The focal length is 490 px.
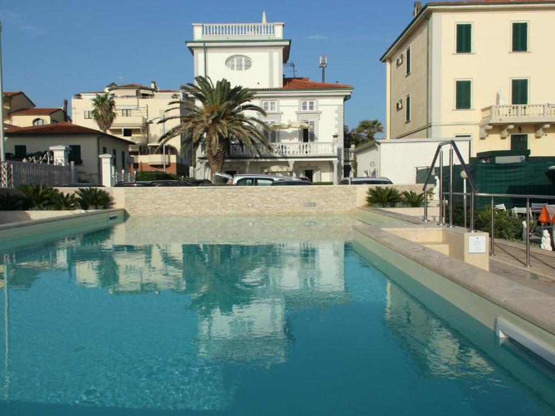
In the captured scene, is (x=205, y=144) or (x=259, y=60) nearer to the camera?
(x=205, y=144)

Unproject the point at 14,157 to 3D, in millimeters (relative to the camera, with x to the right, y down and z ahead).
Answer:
(-21348, -4111, 39790)

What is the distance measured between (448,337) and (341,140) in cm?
3361

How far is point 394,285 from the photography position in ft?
25.1

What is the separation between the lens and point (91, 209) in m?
20.2

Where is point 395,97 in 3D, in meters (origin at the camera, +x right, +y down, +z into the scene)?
(9.13, -8.62, 38.66)

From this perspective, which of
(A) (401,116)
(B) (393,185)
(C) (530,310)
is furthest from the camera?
(A) (401,116)

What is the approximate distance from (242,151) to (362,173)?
9109mm

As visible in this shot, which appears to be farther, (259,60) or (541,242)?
(259,60)

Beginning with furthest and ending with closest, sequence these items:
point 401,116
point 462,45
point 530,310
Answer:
1. point 401,116
2. point 462,45
3. point 530,310

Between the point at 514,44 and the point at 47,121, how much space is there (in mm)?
56144

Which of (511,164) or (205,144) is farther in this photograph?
(205,144)

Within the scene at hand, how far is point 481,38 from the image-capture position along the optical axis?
2980cm

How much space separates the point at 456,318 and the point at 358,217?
14864 mm

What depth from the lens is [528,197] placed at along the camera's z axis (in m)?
7.99

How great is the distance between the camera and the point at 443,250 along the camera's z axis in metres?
9.45

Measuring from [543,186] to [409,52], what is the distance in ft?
68.6

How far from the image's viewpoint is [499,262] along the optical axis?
28.2ft

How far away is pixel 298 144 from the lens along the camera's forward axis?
37478mm

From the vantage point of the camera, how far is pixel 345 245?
1219 cm

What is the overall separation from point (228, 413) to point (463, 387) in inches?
76.7

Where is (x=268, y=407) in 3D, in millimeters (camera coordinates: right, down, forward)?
(-66, 1536, 3802)

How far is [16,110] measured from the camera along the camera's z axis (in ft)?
221
